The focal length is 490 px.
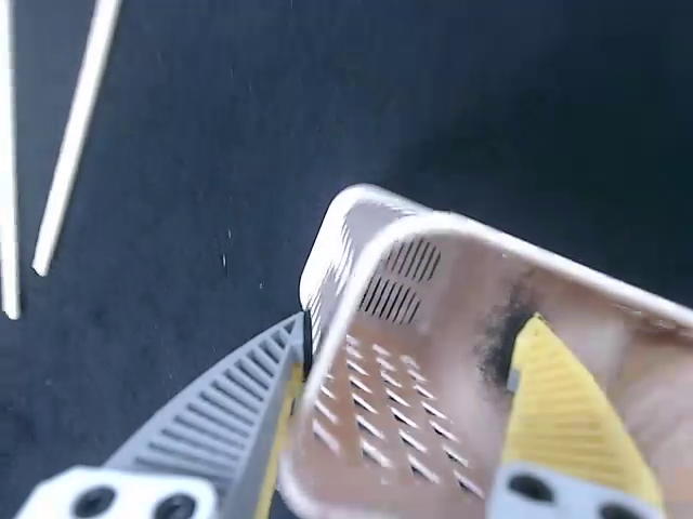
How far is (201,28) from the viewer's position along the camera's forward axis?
241mm

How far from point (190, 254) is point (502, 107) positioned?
0.181 meters

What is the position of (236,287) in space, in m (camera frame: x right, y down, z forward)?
(-0.052, 0.018, 0.262)

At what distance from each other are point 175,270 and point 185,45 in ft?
0.371

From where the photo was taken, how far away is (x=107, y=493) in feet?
0.242

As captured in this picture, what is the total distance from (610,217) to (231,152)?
205mm

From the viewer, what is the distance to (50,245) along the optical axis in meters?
0.256

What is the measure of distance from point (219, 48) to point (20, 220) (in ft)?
0.441

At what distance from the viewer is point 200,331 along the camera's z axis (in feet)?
0.871

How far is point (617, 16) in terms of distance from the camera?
25.3 centimetres

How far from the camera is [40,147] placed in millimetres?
247

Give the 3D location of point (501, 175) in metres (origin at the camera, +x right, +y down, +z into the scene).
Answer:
(0.089, -0.042, 0.263)

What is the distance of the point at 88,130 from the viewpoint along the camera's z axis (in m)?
0.246

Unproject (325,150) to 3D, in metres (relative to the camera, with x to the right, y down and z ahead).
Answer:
(-0.005, -0.053, 0.254)

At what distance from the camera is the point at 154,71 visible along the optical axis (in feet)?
0.798

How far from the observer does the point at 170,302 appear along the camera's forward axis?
263 mm

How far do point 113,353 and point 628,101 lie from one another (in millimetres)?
306

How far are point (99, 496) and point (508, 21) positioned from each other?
0.872ft
